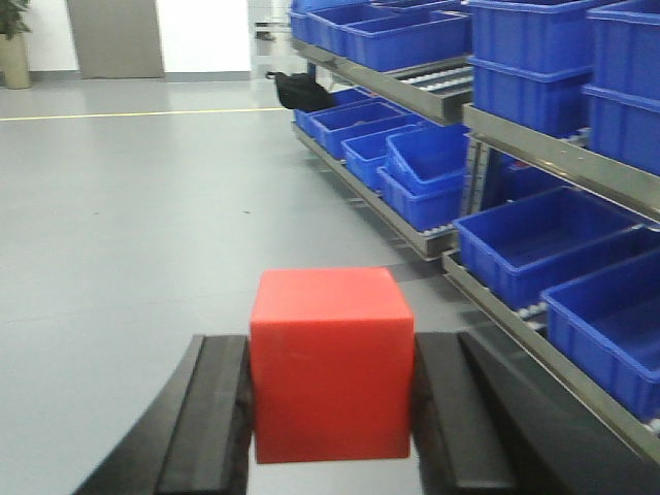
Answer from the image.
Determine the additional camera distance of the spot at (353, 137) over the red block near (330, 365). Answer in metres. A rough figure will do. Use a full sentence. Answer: The depth of the spot at (353, 137) minus the depth of the red block near (330, 365) comes out to 2.6m.
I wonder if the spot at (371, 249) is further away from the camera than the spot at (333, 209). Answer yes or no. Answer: No
